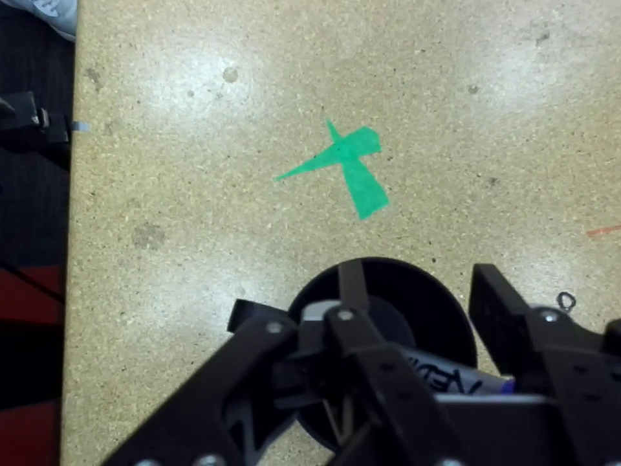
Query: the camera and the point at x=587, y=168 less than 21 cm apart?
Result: no
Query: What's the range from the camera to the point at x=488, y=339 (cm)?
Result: ~15.0 cm
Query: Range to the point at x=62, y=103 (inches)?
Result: ~43.7 in
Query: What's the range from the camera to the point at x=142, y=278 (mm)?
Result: ~293 mm
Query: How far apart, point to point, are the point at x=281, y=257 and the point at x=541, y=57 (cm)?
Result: ~24.6 cm
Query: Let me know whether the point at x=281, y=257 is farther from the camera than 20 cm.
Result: yes
